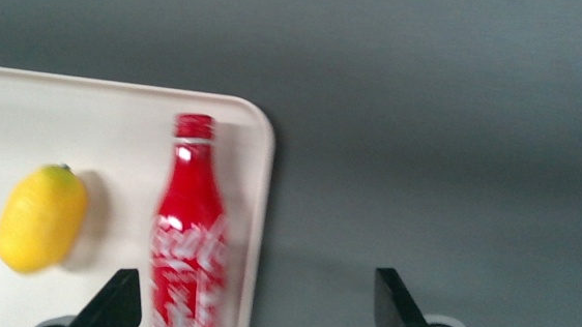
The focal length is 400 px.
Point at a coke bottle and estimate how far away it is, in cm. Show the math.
Location: (185, 241)
Edge pixels: (151, 249), (229, 252)
Size in pixels = √((229 - 151)² + (252 - 249)²) = 78 px
Actual size ≈ 5.2 cm
Depth = focal length × actual size / size in pixels = 400 × 5.2 / 78 = 26.7 cm
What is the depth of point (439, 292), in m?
0.286
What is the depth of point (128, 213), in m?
0.318
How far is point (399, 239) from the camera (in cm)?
29.2
